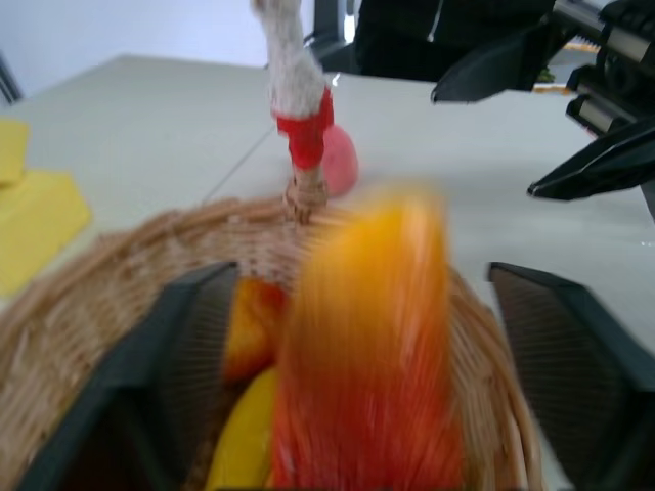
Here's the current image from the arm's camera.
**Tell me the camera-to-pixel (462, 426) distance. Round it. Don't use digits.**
Thirteen centimetres

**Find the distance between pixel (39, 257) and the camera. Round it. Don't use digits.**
Thirty-two centimetres

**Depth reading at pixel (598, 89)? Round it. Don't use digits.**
Nineteen centimetres

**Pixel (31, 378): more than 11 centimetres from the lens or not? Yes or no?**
Yes

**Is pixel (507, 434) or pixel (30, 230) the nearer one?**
Pixel (507, 434)

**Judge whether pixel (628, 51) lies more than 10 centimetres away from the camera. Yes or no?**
Yes

